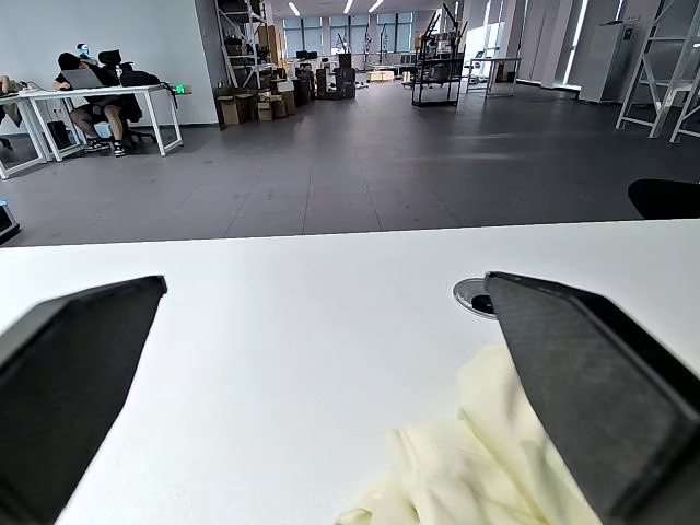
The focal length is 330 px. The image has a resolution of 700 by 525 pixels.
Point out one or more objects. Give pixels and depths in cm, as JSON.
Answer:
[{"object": "cloth", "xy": [470, 461], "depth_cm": 18.7}]

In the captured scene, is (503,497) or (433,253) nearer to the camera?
(503,497)

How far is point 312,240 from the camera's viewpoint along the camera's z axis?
44.6 centimetres

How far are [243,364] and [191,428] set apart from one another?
57mm

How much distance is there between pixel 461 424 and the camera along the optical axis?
0.208 m

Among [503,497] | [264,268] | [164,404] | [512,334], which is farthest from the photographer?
[264,268]

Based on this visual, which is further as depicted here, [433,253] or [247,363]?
[433,253]

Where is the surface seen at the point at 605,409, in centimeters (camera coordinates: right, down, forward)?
(4.1, 2.1, 5.3)

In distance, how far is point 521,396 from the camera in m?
0.223

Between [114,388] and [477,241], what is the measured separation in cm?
42.5

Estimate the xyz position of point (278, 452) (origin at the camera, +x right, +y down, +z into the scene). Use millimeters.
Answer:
(-43, 106, 202)

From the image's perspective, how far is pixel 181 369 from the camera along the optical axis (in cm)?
25.8

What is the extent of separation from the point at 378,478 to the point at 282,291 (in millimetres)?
207

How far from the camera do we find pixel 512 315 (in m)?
0.084

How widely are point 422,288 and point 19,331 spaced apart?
1.047ft

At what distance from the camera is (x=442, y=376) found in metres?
0.244

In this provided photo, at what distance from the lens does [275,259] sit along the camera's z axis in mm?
406

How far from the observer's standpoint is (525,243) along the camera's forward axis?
16.59 inches
